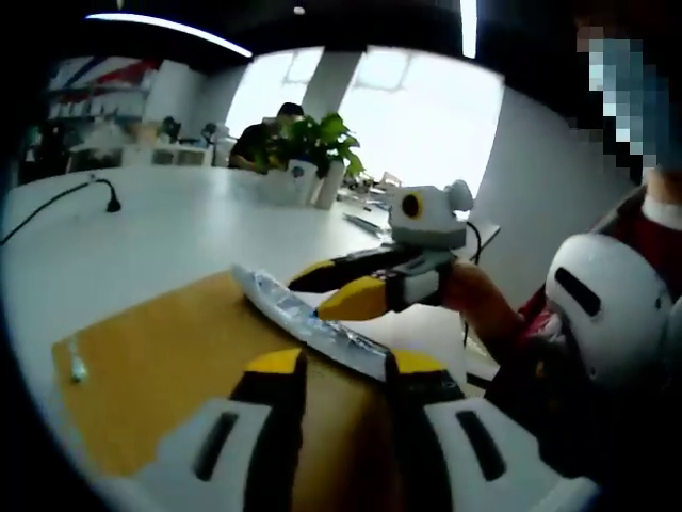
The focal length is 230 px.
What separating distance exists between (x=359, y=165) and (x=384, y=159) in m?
1.73

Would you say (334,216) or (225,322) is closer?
(225,322)

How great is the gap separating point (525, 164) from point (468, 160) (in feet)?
2.24

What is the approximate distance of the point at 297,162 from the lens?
2.126 feet

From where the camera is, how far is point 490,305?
20.8 cm

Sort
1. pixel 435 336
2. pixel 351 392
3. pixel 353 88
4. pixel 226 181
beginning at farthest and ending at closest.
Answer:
1. pixel 353 88
2. pixel 226 181
3. pixel 435 336
4. pixel 351 392

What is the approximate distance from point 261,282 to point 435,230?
0.17 metres

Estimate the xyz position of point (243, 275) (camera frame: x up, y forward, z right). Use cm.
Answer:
(-1.8, 16.9, -8.6)

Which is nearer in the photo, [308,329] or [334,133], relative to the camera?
[308,329]

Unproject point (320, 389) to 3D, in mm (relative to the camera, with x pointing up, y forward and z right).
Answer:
(-81, 116, -17)

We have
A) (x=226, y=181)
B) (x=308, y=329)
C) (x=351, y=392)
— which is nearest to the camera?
(x=351, y=392)

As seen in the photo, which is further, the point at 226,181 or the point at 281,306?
the point at 226,181

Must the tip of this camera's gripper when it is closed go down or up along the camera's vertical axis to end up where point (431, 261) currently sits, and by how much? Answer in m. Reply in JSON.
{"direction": "up", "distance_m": 0.044}

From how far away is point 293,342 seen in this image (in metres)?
0.15

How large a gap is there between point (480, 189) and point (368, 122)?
151.5cm

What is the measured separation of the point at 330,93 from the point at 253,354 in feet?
10.65

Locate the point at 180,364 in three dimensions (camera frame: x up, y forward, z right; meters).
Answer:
(-0.063, 0.090, -0.096)

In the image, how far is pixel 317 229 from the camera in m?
0.52

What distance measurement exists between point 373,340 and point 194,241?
0.911 feet

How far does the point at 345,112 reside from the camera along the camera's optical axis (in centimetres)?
245.2

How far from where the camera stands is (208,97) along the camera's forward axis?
3.11m

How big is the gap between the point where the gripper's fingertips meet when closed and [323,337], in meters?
0.03

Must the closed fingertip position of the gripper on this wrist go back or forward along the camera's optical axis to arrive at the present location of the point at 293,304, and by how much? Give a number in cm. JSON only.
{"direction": "forward", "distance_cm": 4.5}

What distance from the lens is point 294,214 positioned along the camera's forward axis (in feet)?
1.90

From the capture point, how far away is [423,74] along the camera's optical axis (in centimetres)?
194.4

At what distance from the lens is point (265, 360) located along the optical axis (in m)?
0.09

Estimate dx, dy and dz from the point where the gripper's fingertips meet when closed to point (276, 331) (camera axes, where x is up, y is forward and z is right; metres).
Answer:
(-0.006, 0.027, -0.050)
